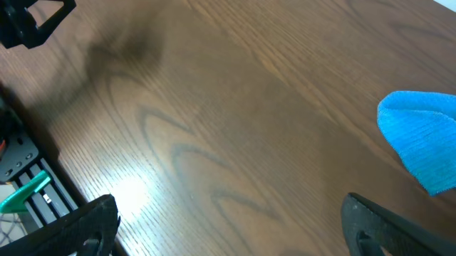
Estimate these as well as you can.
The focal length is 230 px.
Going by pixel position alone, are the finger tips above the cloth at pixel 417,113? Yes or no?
No.
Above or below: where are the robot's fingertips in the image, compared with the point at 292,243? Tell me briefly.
The robot's fingertips appear above the point at 292,243 in the image.
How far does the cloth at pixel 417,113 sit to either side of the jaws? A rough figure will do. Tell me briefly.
Looks like 0.30 m to the right.
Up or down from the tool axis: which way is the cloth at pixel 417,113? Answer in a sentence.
Shift down.
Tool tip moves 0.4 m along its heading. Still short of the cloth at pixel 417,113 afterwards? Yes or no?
no
